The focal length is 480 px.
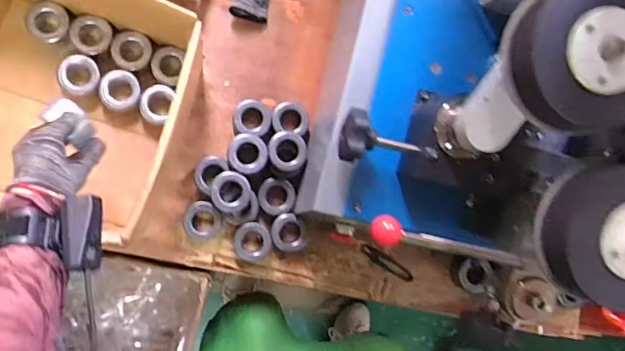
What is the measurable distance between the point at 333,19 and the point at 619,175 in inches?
20.56

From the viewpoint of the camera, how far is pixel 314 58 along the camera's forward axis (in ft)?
2.68

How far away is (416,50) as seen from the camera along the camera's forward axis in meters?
0.62

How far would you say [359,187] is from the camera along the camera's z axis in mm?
628

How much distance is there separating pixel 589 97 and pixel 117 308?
2.856 feet

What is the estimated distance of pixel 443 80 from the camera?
24.64 inches

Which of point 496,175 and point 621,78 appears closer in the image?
point 621,78

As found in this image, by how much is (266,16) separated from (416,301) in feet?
1.81

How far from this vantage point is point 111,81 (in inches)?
27.70

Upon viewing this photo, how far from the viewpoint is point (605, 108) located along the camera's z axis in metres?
0.43

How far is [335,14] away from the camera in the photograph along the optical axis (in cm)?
82.9

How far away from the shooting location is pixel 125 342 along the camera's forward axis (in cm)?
93.0

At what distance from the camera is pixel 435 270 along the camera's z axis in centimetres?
83.3

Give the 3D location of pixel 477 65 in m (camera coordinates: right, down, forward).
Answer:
(0.205, -0.138, 0.614)

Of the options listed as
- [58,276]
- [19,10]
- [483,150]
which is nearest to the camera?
[58,276]

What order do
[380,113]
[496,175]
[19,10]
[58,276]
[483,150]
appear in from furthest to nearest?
[19,10], [380,113], [496,175], [483,150], [58,276]

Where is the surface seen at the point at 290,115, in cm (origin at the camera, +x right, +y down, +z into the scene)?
(-3.8, -9.8, 77.9)

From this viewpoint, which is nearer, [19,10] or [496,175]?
[496,175]

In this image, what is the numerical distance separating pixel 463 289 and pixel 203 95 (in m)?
0.55

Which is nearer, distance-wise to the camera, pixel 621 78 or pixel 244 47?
pixel 621 78

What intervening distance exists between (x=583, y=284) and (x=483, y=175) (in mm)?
175

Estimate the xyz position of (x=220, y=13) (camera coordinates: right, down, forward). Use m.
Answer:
(-0.153, -0.268, 0.780)

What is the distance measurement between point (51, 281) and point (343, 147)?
0.34 metres
